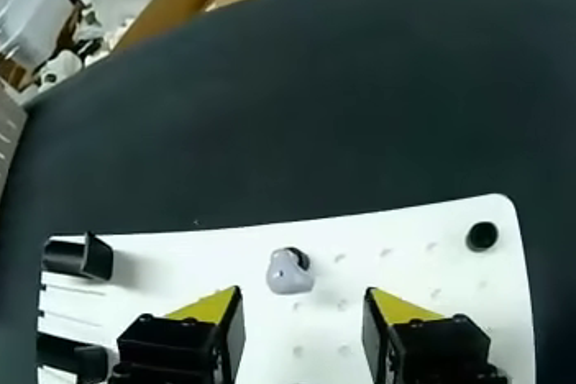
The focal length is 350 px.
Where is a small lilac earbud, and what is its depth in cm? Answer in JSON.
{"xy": [292, 271], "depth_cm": 11.7}
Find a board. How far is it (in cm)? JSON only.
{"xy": [429, 274], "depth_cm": 13.1}
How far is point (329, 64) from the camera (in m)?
0.204
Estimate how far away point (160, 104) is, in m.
0.236
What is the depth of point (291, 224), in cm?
15.9
